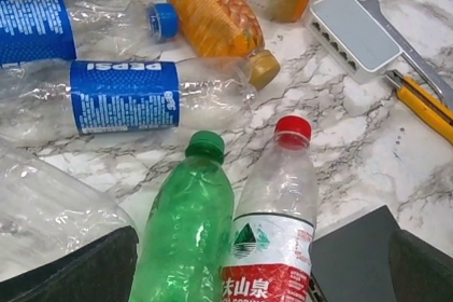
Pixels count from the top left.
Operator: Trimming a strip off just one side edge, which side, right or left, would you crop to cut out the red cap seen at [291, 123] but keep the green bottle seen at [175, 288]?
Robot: right
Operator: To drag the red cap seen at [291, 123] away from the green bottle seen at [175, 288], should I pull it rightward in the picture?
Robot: yes
